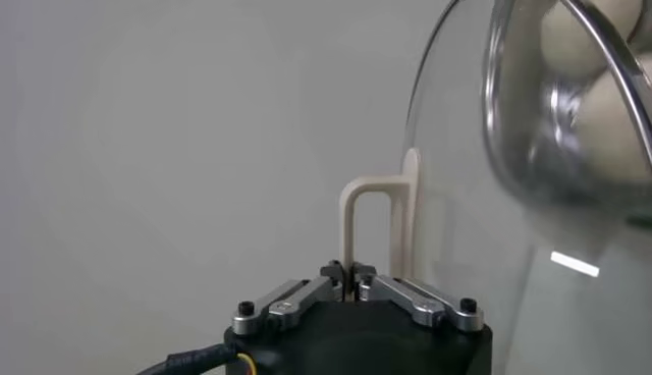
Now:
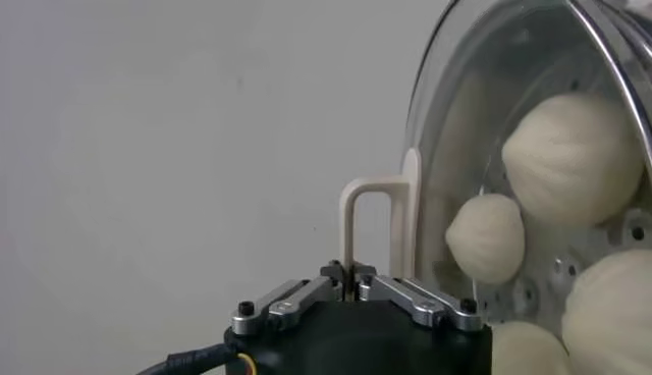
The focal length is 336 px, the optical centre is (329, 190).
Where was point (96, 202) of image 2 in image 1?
[154, 58]
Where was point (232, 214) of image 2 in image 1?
[288, 76]
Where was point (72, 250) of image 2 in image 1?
[130, 107]
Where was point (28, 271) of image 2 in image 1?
[88, 127]
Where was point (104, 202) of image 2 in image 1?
[161, 58]
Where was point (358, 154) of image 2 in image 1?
[419, 16]
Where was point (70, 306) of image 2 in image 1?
[127, 164]
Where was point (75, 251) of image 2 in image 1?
[133, 108]
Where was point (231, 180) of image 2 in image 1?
[289, 40]
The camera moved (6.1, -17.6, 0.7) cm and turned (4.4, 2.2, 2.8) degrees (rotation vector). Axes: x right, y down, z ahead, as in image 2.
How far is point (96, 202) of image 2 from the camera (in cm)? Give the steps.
Same point in image 1: (154, 58)
Lens distortion: small
Corrected for the turn = (154, 58) rotated by (-4.4, -2.2, -2.8) degrees = (136, 93)
Disparity in y = 93 - 202 = -109 px
Pixels from centre = 93 - 190 = -97 px
Depth = (focal length × move down - pixels from centre × move ahead) / disparity = (336 × (-17.6) - (-97) × 0.7) / (-109) = (-5913.6 - (-67.9)) / (-109) = -5845.7 / (-109) = 53.6 cm
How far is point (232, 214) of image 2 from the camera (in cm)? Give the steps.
Same point in image 1: (288, 76)
Lens distortion: small
Corrected for the turn = (288, 76) rotated by (-4.4, -2.2, -2.8) degrees = (271, 106)
Disparity in y = 106 - 214 = -108 px
Pixels from centre = 106 - 190 = -84 px
Depth = (focal length × move down - pixels from centre × move ahead) / disparity = (336 × (-17.6) - (-84) × 0.7) / (-108) = (-5913.6 - (-58.8)) / (-108) = -5854.8 / (-108) = 54.2 cm
